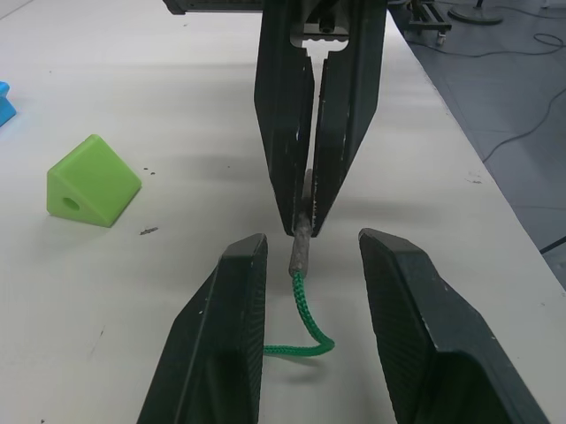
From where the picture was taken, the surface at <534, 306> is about 4.8 inches away.
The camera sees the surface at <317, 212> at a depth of 4.0 inches.
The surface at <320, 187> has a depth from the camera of 3.9 inches.
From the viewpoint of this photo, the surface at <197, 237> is 5.8 inches away.
